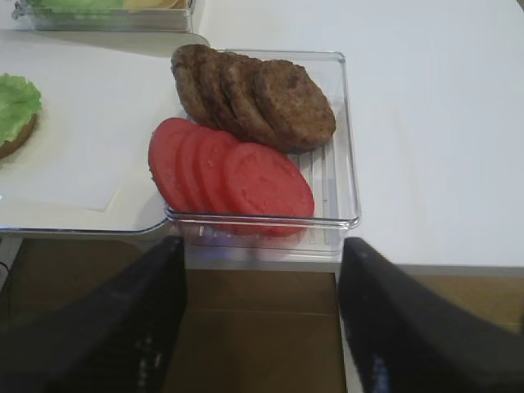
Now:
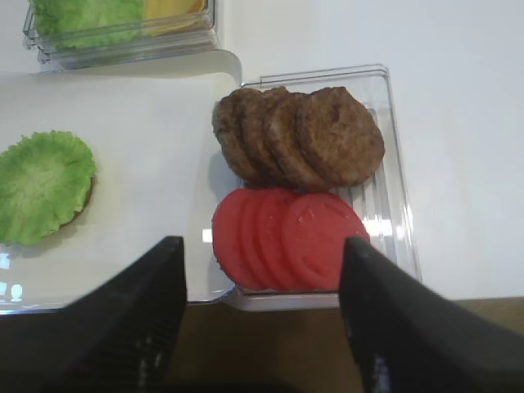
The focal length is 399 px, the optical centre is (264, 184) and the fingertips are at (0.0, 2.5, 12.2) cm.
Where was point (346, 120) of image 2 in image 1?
[302, 92]
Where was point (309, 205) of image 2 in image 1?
[257, 152]
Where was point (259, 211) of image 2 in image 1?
[203, 142]
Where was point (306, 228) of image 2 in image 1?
[250, 170]
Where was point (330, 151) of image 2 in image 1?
[283, 105]
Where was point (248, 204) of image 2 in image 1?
[192, 133]
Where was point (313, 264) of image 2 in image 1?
[252, 200]
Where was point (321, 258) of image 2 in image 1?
[261, 198]
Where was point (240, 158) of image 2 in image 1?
[193, 94]
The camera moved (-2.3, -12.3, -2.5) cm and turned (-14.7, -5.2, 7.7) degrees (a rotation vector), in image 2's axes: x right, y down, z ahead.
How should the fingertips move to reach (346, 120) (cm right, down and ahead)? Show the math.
In image 1: (302, 92)
Lens distortion: small
Without the rotation = (302, 92) rotated by (14.7, 5.2, -7.7) degrees = (323, -35)
Parallax in y = -35 - 120 = -155 px
Pixels from centre = -35 - 184 = -219 px
Depth = (focal length * move down - pixels from centre * move ahead) / parallax = (399 * (-12.3) - (-219) * (-2.5)) / (-155) = (-4907.7 - 547.5) / (-155) = -5455.2 / (-155) = 35.2 cm
Right of the camera = (x - centre x) * depth / focal length = (346 - 264) * 35.2 / 399 = 7.2 cm
Down from the camera = (y - centre y) * depth / focal length = (120 - 184) * 35.2 / 399 = -5.6 cm
From the fingertips = (right, down, depth) - fingertips = (7.2, -5.6, 35.2) - (0.0, 2.5, 12.2) = (7.2, -8.1, 23.0) cm
Between the fingers? no
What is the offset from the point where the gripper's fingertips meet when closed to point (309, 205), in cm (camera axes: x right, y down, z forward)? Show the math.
In image 1: (257, 152)
Lens distortion: small
Without the rotation = (257, 152) rotated by (14.7, 5.2, -7.7) degrees = (282, 43)
Parallax in y = 43 - 205 = -162 px
Pixels from centre = 43 - 184 = -141 px
Depth = (focal length * move down - pixels from centre * move ahead) / parallax = (399 * (-12.3) - (-141) * (-2.5)) / (-162) = (-4907.7 - 352.5) / (-162) = -5260.2 / (-162) = 32.5 cm
Right of the camera = (x - centre x) * depth / focal length = (309 - 264) * 32.5 / 399 = 3.7 cm
Down from the camera = (y - centre y) * depth / focal length = (205 - 184) * 32.5 / 399 = 1.7 cm
From the fingertips = (right, down, depth) - fingertips = (3.7, 1.7, 32.5) - (0.0, 2.5, 12.2) = (3.7, -0.8, 20.3) cm
Between the fingers? no
